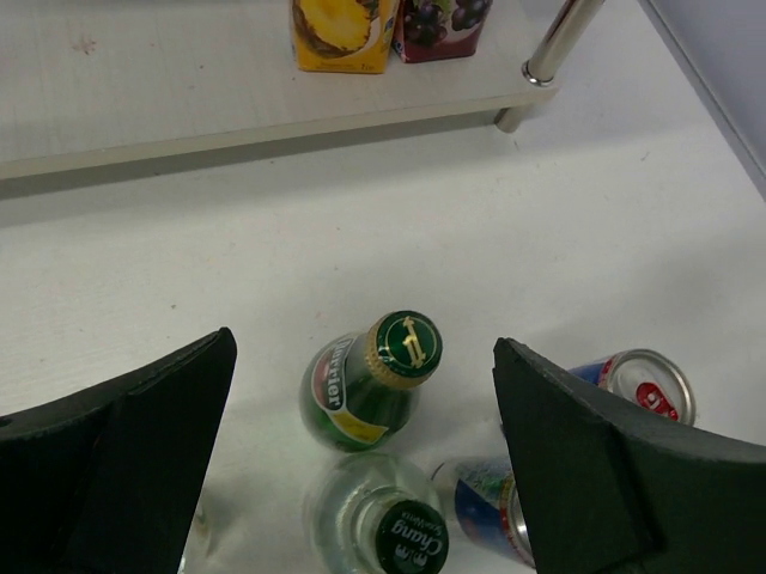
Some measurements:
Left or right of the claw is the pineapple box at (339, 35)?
Left.
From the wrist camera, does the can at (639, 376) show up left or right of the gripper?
Right.
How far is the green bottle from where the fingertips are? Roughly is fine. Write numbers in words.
Two inches.
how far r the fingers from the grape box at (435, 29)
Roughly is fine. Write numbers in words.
Twelve inches.
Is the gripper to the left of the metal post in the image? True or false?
True.
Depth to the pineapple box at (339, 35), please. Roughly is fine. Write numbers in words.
Thirteen inches.
